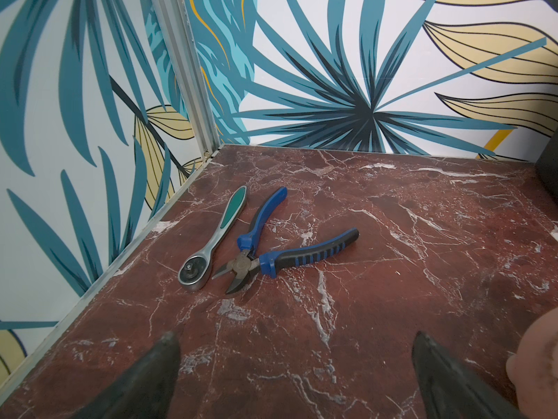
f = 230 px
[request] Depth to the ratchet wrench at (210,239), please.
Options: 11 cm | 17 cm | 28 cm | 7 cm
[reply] 28 cm
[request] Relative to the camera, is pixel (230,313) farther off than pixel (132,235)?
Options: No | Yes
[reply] No
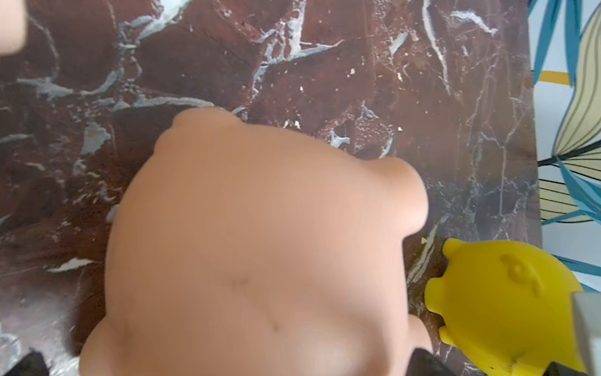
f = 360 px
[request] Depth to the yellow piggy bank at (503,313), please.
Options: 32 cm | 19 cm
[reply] 32 cm
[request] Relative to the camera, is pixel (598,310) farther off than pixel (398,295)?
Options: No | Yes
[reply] Yes
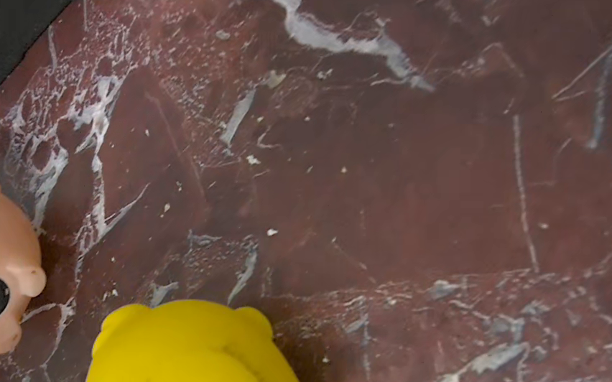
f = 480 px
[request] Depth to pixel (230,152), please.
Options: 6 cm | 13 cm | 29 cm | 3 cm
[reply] 29 cm
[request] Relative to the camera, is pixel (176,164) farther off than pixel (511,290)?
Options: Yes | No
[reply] Yes
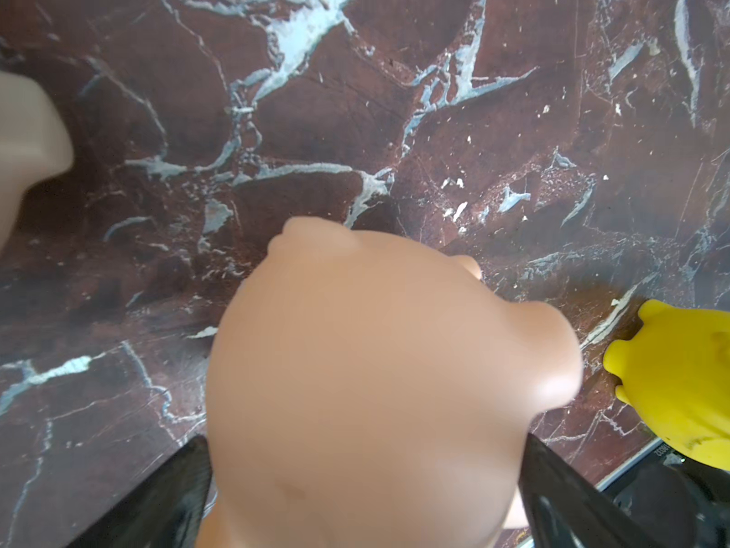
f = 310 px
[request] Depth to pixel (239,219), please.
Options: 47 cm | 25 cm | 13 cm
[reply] 13 cm
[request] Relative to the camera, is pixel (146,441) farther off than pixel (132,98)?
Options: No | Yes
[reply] Yes
